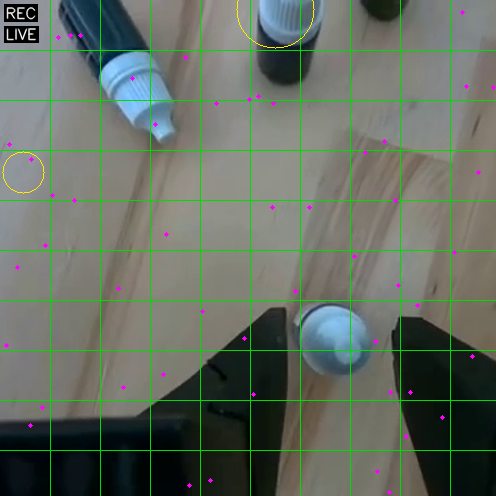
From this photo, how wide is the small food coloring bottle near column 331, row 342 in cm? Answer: 1.9
